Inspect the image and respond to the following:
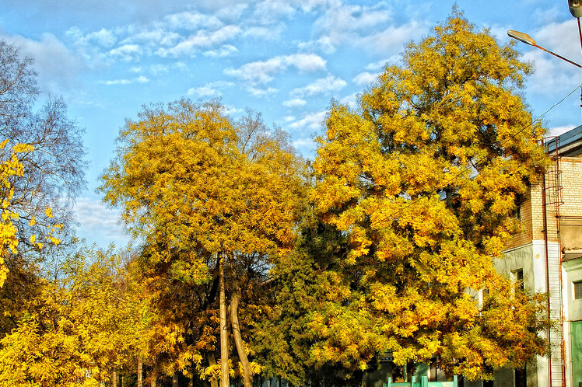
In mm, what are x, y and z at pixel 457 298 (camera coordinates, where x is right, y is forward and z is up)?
(5886, 26945, -3716)

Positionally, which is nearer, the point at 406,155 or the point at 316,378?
the point at 406,155

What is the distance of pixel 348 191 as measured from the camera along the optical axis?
92.6 ft

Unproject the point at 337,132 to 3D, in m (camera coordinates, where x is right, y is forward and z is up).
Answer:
(1.79, 29.48, 2.36)

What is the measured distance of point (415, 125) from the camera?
94.7 ft

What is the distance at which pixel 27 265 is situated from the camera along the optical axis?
93.3ft

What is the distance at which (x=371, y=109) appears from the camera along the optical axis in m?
31.1

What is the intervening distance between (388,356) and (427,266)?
16.8 m

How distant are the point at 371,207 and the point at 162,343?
1503cm

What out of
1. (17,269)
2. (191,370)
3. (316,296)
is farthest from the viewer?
(191,370)

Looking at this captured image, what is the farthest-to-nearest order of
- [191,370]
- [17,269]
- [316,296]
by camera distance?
[191,370] → [316,296] → [17,269]

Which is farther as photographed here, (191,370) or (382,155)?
(191,370)

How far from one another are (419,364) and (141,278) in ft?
47.8

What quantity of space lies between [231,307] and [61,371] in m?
9.10

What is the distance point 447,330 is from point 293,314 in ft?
28.3

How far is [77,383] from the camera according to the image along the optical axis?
97.7 ft

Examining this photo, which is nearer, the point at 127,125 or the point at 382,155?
the point at 382,155

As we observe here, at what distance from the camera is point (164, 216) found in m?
32.4

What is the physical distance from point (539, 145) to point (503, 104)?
2708mm

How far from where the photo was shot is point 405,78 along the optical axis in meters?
30.0

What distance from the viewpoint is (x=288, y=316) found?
3388 cm

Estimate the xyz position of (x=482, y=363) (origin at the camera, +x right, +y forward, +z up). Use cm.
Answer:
(656, 2606, -584)

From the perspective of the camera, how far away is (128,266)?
40.4m
